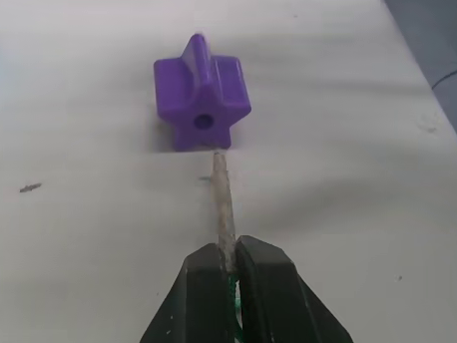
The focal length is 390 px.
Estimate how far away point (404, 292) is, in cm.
11.9
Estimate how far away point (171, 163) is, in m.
0.148
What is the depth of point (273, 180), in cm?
14.3
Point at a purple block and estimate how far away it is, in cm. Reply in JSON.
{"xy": [203, 105], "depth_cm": 13.3}
